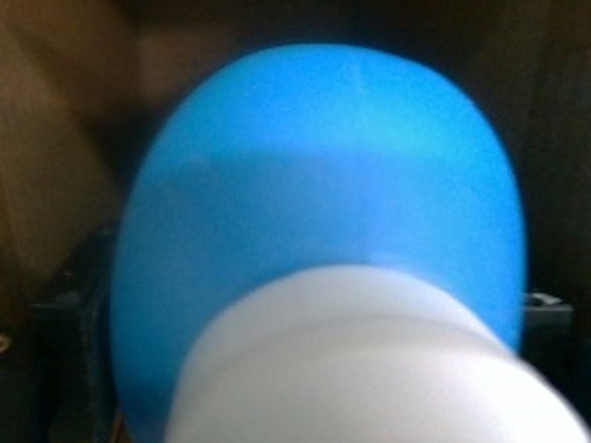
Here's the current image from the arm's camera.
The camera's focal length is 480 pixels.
How far apart, point to point, are point column 151, row 51 and point column 576, row 236? (Unit: centimeters) 17.6
Camera-to-point column 309, row 29 range? (Unit: centimeters) 20.5
Is it the case that point column 252, row 20 lies farther from the camera than point column 576, row 236? (yes/no) yes
What's the distance to point column 587, row 243 from the camera position? (Unit: centimeters) 7.6
Let me know the depth of point column 34, row 117. (Unit: centimeters) 8.5
Estimate depth: point column 327, row 27. (Unit: centimeters) 20.6
If I drew a straight line from point column 587, row 243 to point column 252, row 20, how long would it be? (Unit: centimeters) 16.3
Can you tell how far point column 151, row 51 is from the camera? (Unit: centimeters) 19.9
